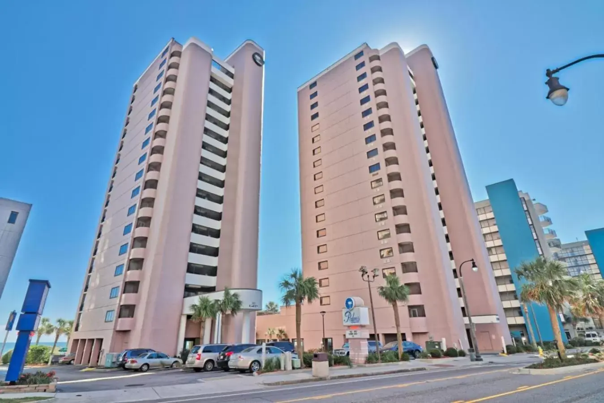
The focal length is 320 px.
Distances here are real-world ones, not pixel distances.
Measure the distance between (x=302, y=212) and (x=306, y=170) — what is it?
29.3 ft

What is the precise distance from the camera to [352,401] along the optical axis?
9.77 m

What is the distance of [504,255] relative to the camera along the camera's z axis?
215 ft

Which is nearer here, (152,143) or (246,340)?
(246,340)

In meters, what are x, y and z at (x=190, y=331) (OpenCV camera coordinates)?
(-14.33, 16.72, 41.06)

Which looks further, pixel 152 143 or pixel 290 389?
pixel 152 143

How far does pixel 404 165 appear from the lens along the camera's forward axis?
52625mm

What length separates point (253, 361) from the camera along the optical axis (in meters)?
21.2

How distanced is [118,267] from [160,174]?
13.8 meters

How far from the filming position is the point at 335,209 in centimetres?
5794

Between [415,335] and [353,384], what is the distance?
33.1 meters

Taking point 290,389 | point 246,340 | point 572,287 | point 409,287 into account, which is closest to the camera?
point 290,389

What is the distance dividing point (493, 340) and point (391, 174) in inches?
1147

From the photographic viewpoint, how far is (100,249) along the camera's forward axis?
49.5 m

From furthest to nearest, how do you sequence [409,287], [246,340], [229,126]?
1. [229,126]
2. [409,287]
3. [246,340]

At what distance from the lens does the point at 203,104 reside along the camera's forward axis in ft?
175

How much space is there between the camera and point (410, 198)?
5003cm

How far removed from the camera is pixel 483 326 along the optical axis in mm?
48438

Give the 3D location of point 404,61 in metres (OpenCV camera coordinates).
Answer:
(19.77, -27.09, 61.62)

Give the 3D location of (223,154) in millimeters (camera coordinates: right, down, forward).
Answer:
(-13403, -8080, 54438)

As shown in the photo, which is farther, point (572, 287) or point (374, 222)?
point (374, 222)

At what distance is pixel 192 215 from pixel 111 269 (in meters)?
13.0

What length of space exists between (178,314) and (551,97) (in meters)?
41.5
